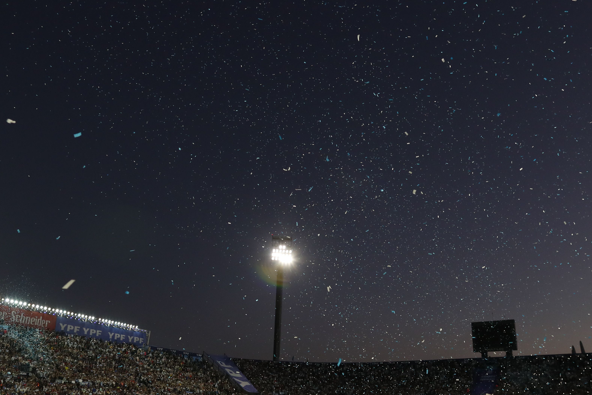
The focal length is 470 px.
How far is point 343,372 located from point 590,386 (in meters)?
32.5

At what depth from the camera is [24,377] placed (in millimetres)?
44480

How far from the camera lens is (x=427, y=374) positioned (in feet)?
209

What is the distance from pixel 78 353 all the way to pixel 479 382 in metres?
48.7

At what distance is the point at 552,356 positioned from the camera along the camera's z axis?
57.7m

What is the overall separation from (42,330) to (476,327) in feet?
177

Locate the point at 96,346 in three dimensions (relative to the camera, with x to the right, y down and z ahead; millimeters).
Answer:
(-23591, 17817, 56883)

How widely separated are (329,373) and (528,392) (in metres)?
27.9

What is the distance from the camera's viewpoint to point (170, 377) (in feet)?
190

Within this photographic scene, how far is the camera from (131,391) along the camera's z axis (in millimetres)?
50219

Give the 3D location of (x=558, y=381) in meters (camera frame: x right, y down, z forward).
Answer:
(31.57, 22.18, 54.20)

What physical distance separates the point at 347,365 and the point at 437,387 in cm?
1511

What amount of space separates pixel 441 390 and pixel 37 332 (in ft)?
162

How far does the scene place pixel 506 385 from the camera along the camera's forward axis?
187 ft

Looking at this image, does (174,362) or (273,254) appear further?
(273,254)

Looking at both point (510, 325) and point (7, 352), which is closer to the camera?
point (7, 352)

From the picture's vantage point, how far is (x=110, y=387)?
49.0 m

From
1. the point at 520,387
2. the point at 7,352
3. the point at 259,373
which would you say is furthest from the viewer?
the point at 259,373

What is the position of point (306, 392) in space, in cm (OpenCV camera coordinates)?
(161, 2745, 6548)

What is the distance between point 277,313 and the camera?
7342cm

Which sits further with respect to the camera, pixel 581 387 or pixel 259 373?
pixel 259 373

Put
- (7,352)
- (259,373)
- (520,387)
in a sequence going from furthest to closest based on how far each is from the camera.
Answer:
(259,373) > (520,387) > (7,352)

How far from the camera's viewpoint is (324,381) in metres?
68.0
